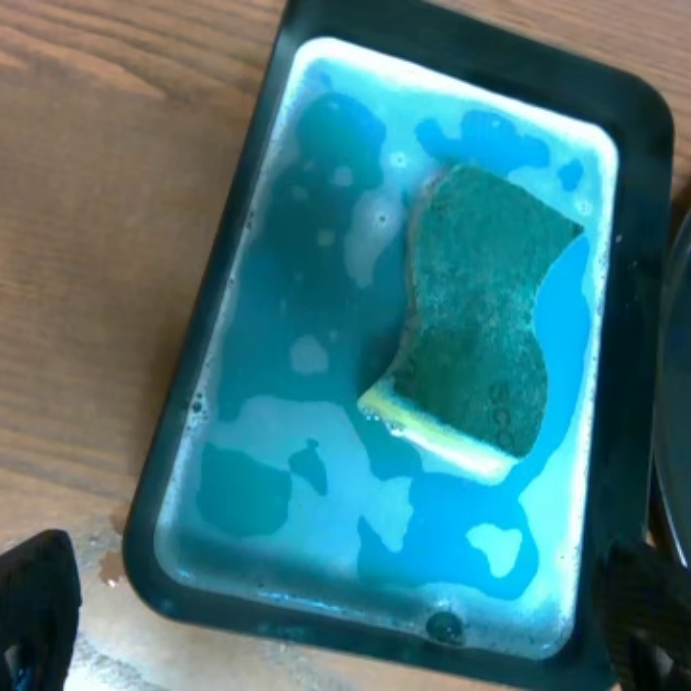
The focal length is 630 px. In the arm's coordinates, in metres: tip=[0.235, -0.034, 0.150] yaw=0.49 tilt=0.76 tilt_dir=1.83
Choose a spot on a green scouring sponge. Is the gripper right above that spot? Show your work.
Green scouring sponge: pixel (459, 392)
Spot straight below the gripper: (251, 539)
Error right in the picture ≈ 0.075 m
Error up in the picture ≈ 0.056 m
Picture right, in the arm's axes = (cos(yaw), sin(yaw)) = (cos(0.49), sin(0.49)) = (0.882, 0.471)
Picture up, in the arm's axes = (-sin(yaw), cos(yaw)) = (-0.471, 0.882)
Move = error right * picture right + error up * picture up = 0.075 * (0.882, 0.471) + 0.056 * (-0.471, 0.882) = (0.040, 0.085) m
Target = tip + move = (0.235, -0.034) + (0.040, 0.085) = (0.275, 0.051) m
Length of the move = sqrt(0.040^2 + 0.085^2) = 0.094 m
Lined up (within 0.02 m)? 0.094 >= 0.02, so no
